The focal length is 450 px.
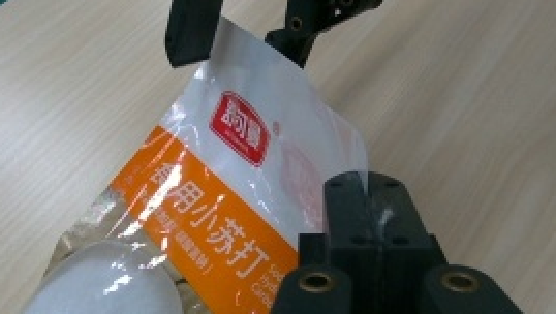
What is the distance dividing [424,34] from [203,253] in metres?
0.17

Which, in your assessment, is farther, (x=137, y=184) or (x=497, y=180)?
(x=137, y=184)

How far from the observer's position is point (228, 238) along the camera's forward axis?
17.6 centimetres

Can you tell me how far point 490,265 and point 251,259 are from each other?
9.0cm

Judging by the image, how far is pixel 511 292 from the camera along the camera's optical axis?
149mm

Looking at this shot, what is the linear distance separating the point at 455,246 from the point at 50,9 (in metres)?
0.42

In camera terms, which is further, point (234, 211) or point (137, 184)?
point (137, 184)

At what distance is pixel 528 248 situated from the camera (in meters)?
0.16

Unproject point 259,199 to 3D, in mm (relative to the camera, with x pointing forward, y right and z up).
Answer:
(176, -7, -17)

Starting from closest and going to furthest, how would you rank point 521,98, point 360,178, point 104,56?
point 360,178, point 521,98, point 104,56

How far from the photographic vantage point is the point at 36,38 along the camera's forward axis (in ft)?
1.32

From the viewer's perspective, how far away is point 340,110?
23.4 centimetres

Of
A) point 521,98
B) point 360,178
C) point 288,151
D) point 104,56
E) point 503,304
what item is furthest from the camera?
point 104,56

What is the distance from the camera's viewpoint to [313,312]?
6.4cm

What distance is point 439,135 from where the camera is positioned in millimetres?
202

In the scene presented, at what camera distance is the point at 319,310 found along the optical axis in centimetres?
6.4

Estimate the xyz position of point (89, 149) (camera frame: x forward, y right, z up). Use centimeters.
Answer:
(28.4, -11.3, 0.4)

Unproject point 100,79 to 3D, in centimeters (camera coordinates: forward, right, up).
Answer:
(33.1, -12.4, 5.4)

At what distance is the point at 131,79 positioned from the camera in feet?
1.04

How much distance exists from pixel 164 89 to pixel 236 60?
0.391ft

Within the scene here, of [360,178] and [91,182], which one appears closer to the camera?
[360,178]

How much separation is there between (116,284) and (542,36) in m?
0.23
